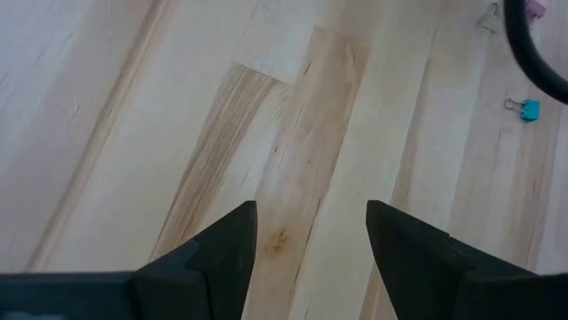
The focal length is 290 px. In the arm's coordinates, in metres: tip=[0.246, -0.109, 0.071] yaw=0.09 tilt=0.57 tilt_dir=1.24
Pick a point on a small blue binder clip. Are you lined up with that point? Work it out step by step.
Small blue binder clip: pixel (527, 108)
Where the gripper would land: (274, 213)
Offset right in the image ≈ 0.196 m
Offset up in the image ≈ 0.078 m
Image right, in the arm's axes = (cos(yaw), sin(yaw)) = (cos(0.09), sin(0.09)) = (0.996, 0.090)
Image up, in the arm's axes = (-sin(yaw), cos(yaw)) = (-0.090, 0.996)
Move = offset right × image right + offset up × image up = 0.196 × (0.996, 0.090) + 0.078 × (-0.090, 0.996) = (0.188, 0.095) m
New position = tip + move = (0.246, -0.109) + (0.188, 0.095) = (0.434, -0.014) m
Length of the move = √(0.188² + 0.095²) = 0.211 m
Lined up (within 0.02 m)? 0.211 ≥ 0.02, so no
